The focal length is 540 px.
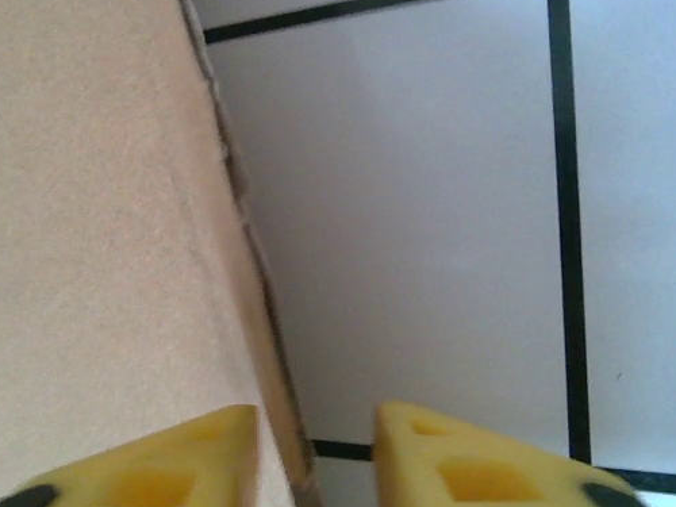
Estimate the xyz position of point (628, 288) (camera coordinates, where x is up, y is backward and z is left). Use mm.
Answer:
(-7, -105, -55)

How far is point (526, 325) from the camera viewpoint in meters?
0.111

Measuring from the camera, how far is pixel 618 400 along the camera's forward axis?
0.107 m

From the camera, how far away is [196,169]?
0.427 ft

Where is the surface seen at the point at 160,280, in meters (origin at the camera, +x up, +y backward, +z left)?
(-0.007, -0.135, 0.046)

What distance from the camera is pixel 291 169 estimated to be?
0.405 feet

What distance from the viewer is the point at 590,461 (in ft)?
0.357

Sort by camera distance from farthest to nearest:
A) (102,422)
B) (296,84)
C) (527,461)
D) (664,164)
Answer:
(102,422) → (296,84) → (664,164) → (527,461)

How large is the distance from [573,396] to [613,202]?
39mm

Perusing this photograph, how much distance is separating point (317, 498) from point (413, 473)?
0.227 feet

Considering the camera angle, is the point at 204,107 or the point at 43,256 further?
the point at 43,256

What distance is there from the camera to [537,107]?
0.107 metres

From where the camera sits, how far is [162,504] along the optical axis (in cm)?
6.7

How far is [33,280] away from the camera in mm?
149

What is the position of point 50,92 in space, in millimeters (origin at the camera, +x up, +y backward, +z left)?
(44, -141, 79)

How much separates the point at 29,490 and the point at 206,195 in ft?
0.264

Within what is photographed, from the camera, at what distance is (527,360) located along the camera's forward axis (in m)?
0.111

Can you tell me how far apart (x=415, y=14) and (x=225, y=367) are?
9.2 cm

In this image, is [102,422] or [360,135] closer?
[360,135]

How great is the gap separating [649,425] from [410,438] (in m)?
0.057

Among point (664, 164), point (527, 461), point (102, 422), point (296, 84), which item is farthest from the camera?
point (102, 422)

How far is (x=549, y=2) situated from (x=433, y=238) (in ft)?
0.170

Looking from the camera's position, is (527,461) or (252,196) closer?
(527,461)
